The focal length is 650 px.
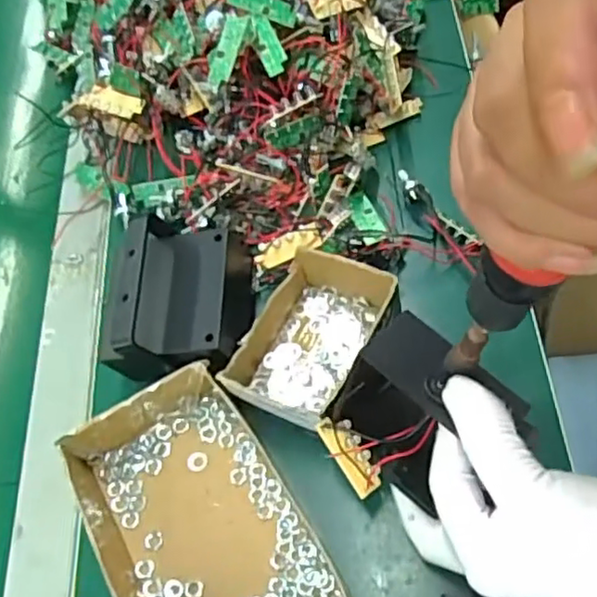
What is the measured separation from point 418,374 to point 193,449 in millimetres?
174

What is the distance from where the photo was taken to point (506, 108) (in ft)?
0.573

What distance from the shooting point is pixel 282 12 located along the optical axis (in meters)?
0.482

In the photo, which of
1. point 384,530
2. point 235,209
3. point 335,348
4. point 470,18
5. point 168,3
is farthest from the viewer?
point 470,18

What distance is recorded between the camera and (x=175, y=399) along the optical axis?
1.361ft

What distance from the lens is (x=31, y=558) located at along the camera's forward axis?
1.339 feet

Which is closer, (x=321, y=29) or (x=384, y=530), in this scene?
(x=384, y=530)

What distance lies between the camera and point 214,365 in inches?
15.81

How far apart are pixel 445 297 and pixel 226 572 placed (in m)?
0.226

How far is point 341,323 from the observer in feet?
1.433

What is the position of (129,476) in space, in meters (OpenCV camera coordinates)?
(-0.101, 0.111, 0.414)

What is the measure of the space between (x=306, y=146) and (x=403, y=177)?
0.246ft

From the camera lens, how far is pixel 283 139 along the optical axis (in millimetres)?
485

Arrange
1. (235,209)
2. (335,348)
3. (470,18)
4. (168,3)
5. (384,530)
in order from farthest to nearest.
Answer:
(470,18), (168,3), (235,209), (335,348), (384,530)

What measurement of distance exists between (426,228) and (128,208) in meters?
0.222

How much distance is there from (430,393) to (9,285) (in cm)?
36.1

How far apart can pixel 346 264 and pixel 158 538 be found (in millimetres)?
199

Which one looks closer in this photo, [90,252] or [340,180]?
[340,180]

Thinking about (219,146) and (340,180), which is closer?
(340,180)

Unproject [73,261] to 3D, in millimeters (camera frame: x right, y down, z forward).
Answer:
(-161, -25, 512)

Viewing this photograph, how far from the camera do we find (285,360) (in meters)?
0.435

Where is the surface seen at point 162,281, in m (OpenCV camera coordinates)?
(-0.086, -0.010, 0.451)

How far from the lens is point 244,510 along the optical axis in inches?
15.32
